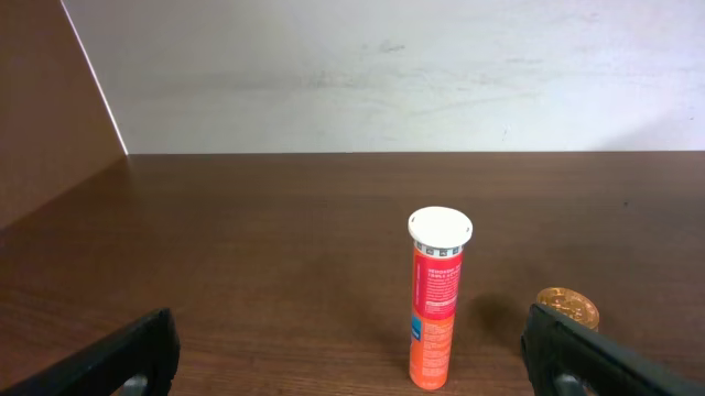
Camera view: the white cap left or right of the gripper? Right
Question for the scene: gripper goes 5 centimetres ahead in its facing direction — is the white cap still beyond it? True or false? True
